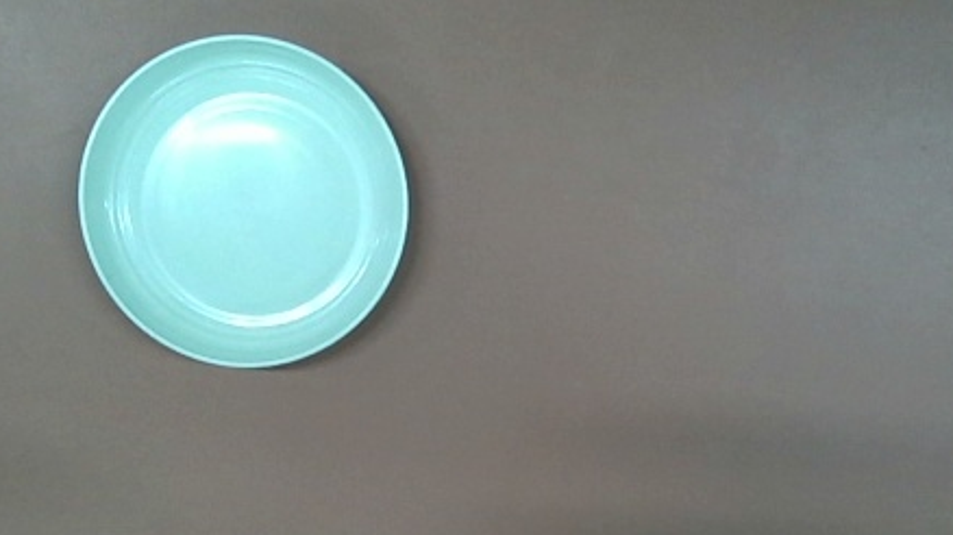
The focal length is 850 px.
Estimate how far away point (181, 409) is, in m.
0.554
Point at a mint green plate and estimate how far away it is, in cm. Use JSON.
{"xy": [242, 170], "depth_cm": 52.4}
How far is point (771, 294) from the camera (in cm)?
54.5
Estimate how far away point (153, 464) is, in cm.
56.0
